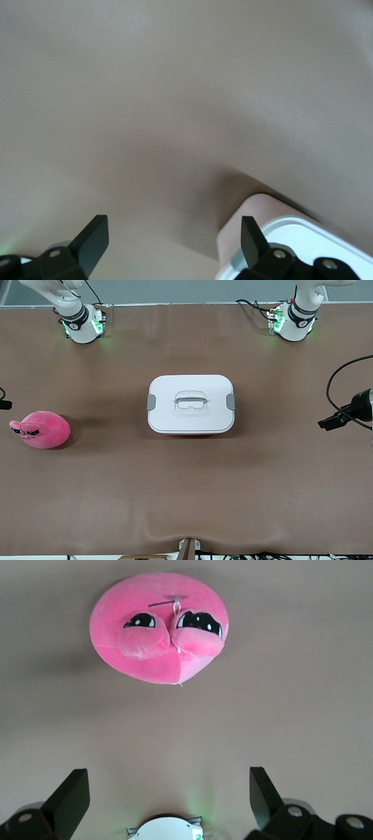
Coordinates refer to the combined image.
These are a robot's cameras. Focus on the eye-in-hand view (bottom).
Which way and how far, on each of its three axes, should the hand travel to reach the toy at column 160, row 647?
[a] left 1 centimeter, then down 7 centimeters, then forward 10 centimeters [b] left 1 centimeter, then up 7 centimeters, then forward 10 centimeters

b

